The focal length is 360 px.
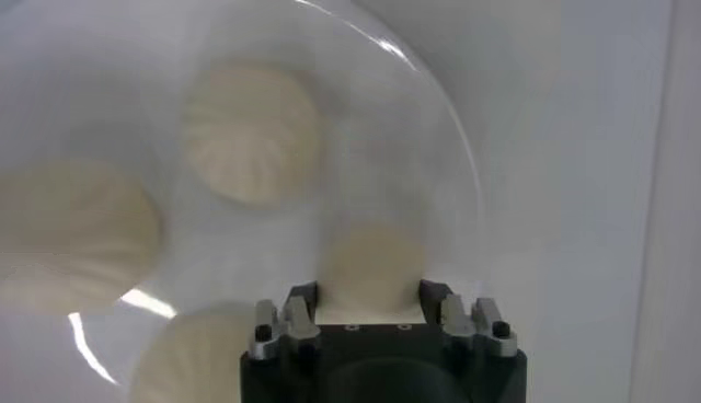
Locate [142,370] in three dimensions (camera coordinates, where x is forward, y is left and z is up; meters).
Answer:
(0.215, 0.127, -0.098)

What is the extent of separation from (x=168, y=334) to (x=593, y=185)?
33.0cm

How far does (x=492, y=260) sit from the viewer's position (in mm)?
272

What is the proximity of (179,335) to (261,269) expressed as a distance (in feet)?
0.202

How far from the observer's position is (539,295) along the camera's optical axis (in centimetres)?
28.9

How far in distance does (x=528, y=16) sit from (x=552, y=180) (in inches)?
4.83

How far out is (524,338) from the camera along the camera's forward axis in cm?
29.2

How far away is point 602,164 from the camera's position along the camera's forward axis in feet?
0.954

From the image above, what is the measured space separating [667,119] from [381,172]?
0.254 m

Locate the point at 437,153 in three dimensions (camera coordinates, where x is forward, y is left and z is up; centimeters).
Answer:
(23.5, -5.5, 3.5)

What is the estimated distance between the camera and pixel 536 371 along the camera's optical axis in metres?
0.298

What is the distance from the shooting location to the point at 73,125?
0.629ft

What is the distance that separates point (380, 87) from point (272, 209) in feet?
0.332

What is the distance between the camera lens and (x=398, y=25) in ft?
0.783

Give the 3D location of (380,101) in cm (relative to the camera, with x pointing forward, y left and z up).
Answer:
(22.3, -1.7, 6.6)

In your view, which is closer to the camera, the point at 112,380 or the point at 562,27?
the point at 112,380

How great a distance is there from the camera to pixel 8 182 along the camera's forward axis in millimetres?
184

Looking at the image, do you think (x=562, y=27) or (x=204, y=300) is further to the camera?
(x=562, y=27)

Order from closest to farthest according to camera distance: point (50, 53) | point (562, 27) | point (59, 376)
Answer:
point (50, 53)
point (59, 376)
point (562, 27)

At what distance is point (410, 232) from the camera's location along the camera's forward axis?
24.9cm

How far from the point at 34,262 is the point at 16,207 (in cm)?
3.0

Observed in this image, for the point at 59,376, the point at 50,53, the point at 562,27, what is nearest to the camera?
the point at 50,53

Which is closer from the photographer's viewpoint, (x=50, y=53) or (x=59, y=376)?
(x=50, y=53)
